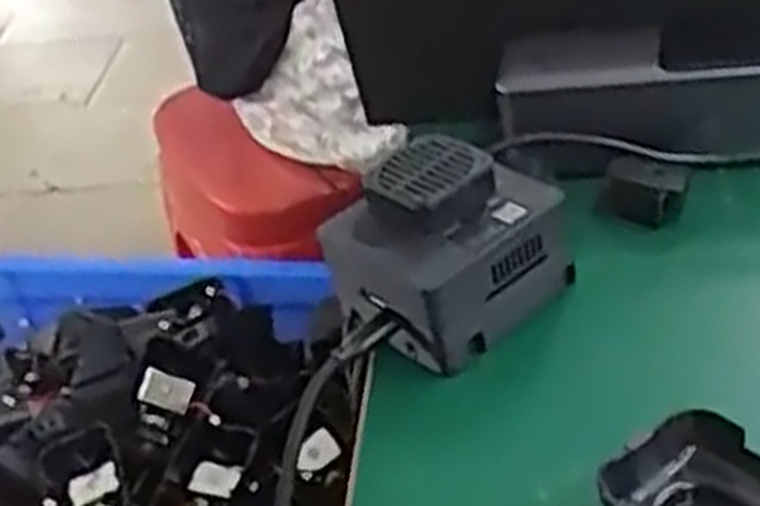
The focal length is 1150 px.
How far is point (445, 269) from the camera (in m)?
0.432
